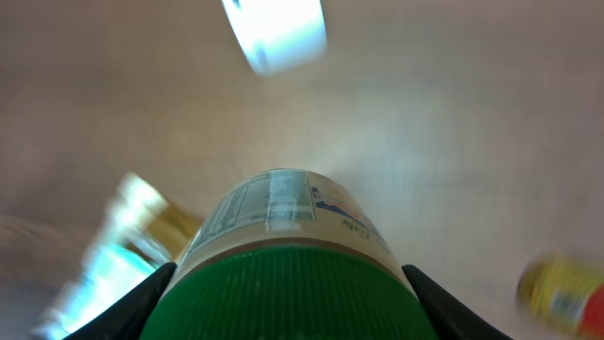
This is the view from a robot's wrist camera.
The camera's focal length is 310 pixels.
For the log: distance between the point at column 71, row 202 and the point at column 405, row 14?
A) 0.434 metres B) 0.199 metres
A
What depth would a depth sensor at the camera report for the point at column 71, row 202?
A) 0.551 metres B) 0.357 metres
B
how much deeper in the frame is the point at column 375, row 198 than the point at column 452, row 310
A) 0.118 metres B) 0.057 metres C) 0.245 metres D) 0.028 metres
C
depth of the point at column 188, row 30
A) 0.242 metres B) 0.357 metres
B
